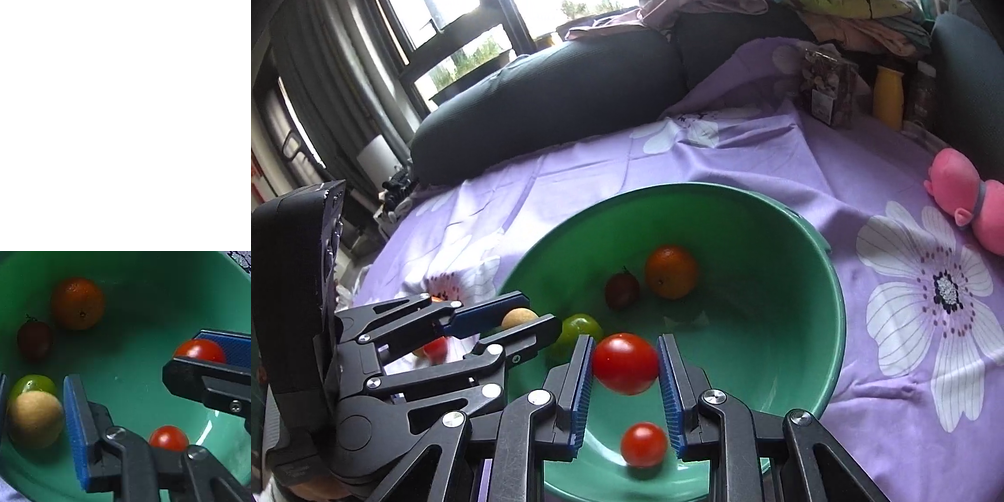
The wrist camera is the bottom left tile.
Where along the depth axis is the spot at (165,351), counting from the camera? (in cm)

22.6 cm

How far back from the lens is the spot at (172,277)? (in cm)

21.4 cm

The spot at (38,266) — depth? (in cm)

17.4 cm

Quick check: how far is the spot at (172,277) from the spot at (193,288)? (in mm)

20 mm

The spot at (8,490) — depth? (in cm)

12.3 cm

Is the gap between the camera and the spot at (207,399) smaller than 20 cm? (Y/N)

Y

